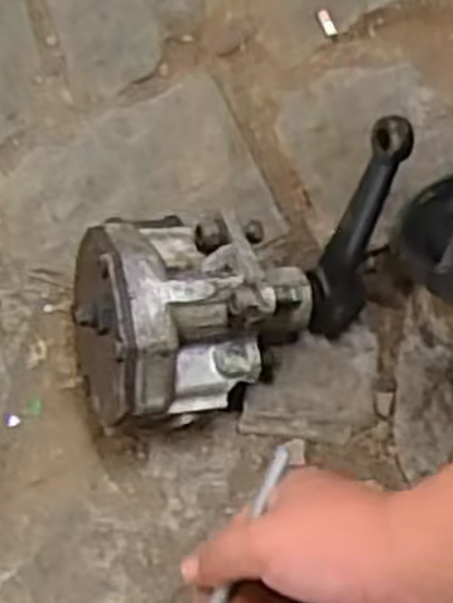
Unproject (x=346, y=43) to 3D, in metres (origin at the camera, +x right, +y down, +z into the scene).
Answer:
(0.099, -0.214, 0.814)

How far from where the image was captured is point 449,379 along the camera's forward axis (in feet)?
2.261

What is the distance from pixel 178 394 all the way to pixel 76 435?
10.6cm

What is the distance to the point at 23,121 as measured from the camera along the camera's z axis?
2.703 ft

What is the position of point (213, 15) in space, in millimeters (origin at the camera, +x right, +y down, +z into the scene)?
(-11, -246, 849)

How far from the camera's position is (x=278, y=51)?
0.823m

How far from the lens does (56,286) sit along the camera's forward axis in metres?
0.762

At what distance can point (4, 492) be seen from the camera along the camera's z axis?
2.304 feet

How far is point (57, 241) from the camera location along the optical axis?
0.769 m

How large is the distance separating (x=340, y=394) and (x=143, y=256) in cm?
17.2

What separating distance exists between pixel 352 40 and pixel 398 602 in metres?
0.511

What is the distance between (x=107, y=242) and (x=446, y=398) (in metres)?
0.256

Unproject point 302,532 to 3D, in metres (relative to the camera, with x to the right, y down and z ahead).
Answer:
(0.035, 0.106, 0.458)

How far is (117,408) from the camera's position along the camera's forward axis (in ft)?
2.082

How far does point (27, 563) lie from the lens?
68.1cm

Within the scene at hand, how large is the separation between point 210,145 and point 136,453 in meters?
0.252

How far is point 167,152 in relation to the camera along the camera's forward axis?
0.794 m

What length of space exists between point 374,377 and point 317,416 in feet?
0.164
